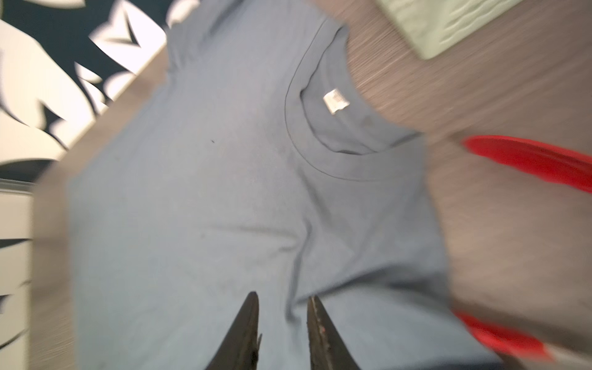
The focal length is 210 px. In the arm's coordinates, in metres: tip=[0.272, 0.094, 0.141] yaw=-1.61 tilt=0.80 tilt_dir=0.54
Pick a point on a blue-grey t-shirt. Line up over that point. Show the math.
Blue-grey t-shirt: at (257, 185)
Spot straight below the gripper: (345, 261)
Gap right in the picture ~ -0.106 m
Gap up in the picture ~ 0.082 m
Picture right, in the arm's axes = (cos(yaw), sin(yaw)) = (cos(-1.61), sin(-1.61)) = (-0.039, -0.999)
Picture up, in the arm's axes = (-sin(yaw), cos(yaw)) = (0.999, -0.039)
Move = gap right * picture right + gap up * picture up = -0.106 * (-0.039, -0.999) + 0.082 * (0.999, -0.039) = (0.086, 0.103) m
Goal = tip + move = (0.272, 0.094) + (0.086, 0.103) = (0.358, 0.197) m
Distance to move = sqrt(0.086**2 + 0.103**2) = 0.134 m
Already lined up (within 0.02 m)? 0.134 >= 0.02, so no
